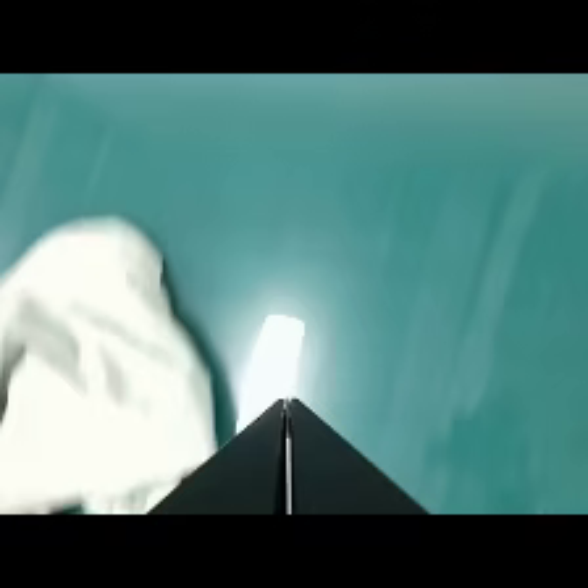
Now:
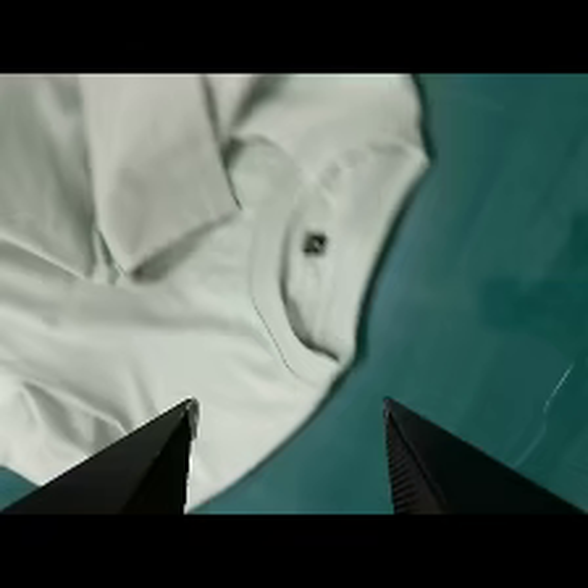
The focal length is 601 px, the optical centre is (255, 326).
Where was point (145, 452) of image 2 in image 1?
on the gripper
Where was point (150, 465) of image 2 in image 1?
on the gripper
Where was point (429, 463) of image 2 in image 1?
on the gripper
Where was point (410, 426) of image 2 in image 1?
on the gripper
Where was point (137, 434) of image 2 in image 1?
on the gripper
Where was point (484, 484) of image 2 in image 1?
on the gripper
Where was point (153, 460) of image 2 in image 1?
on the gripper
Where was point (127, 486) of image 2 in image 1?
on the gripper
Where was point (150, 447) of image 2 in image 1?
on the gripper
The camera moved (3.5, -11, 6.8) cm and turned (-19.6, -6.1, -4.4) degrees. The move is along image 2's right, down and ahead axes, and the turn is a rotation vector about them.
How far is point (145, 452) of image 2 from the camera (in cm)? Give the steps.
In image 1: it moves with the camera, so can't triangulate
Estimated depth: about 13.1 cm
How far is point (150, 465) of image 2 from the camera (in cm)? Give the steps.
In image 1: it moves with the camera, so can't triangulate
Estimated depth: about 12.9 cm
